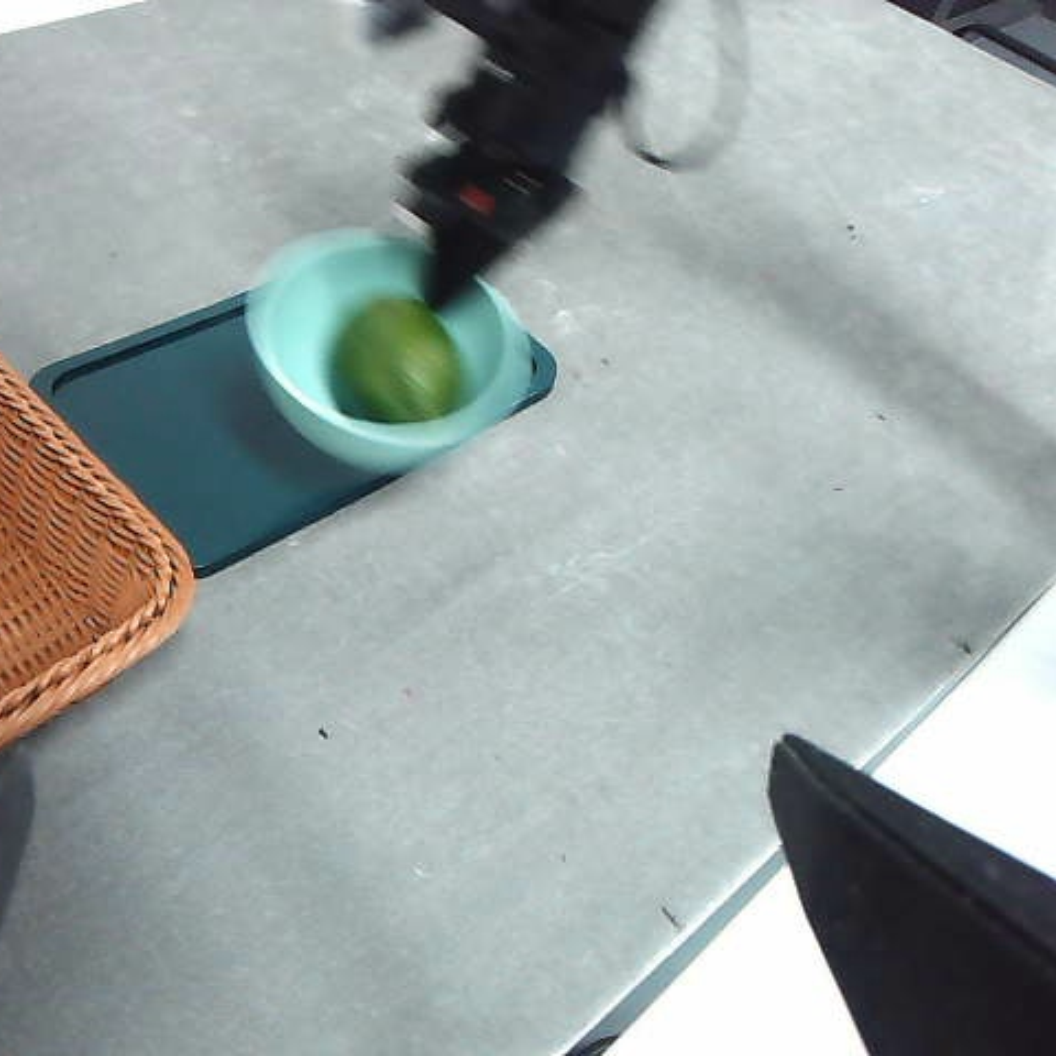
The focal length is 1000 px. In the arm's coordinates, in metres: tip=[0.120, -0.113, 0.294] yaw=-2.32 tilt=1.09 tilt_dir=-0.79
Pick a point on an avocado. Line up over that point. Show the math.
Avocado: pixel (401, 364)
Spot straight below the gripper: below the image
Error right in the image ≈ 0.014 m
Error up in the image ≈ 0.338 m
Image right, in the arm's axes = (cos(yaw), sin(yaw)) = (cos(-2.32), sin(-2.32)) = (-0.681, -0.732)
Image up, in the arm's axes = (-sin(yaw), cos(yaw)) = (0.732, -0.681)
Move = error right × image right + error up × image up = 0.014 × (-0.681, -0.732) + 0.338 × (0.732, -0.681) = (0.238, -0.240) m
Goal = tip + move = (0.120, -0.113) + (0.238, -0.240) = (0.358, -0.353) m
Length of the move = √(0.238² + (-0.240)²) = 0.338 m
Lined up to begin with (within 0.02 m)? 0.338 ≥ 0.02, so no
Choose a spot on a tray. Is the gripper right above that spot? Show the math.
Tray: pixel (203, 441)
Spot straight below the gripper: below the image
Error right in the image ≈ -0.087 m
Error up in the image ≈ 0.324 m
Image right, in the arm's axes = (cos(yaw), sin(yaw)) = (cos(-2.32), sin(-2.32)) = (-0.681, -0.732)
Image up, in the arm's axes = (-sin(yaw), cos(yaw)) = (0.732, -0.681)
Move = error right × image right + error up × image up = -0.087 × (-0.681, -0.732) + 0.324 × (0.732, -0.681) = (0.296, -0.157) m
Goal = tip + move = (0.120, -0.113) + (0.296, -0.157) = (0.416, -0.270) m
Length of the move = √(0.296² + (-0.157)²) = 0.335 m
Lined up (within 0.02 m)? 0.335 ≥ 0.02, so no
